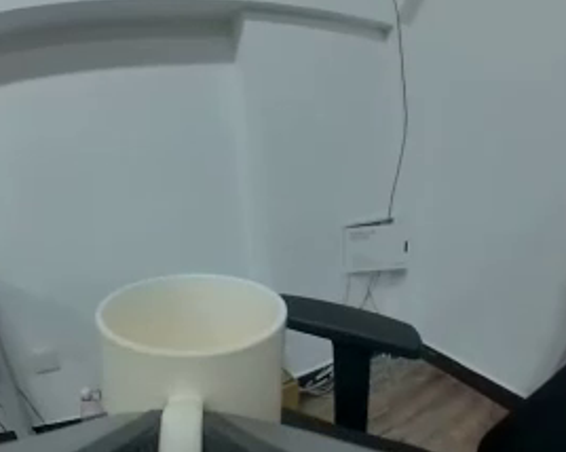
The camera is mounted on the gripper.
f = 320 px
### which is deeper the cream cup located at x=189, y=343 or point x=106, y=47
Of the cream cup located at x=189, y=343 and point x=106, y=47, the one with the larger depth is point x=106, y=47.

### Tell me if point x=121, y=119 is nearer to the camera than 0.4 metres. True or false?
False

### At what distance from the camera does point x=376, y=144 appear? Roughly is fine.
Along the camera's viewing axis, point x=376, y=144 is 1.28 metres out.

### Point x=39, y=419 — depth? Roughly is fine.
Looking through the camera, point x=39, y=419 is about 0.79 metres away.

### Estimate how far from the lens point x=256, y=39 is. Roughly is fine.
Point x=256, y=39 sits 1.01 metres from the camera.

